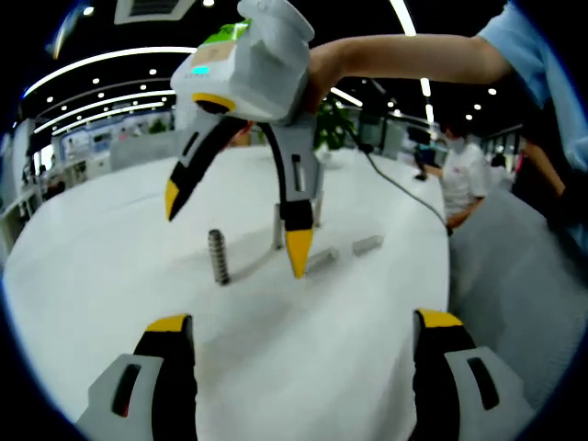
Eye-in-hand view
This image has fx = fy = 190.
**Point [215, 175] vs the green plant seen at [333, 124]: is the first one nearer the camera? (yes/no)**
Yes.

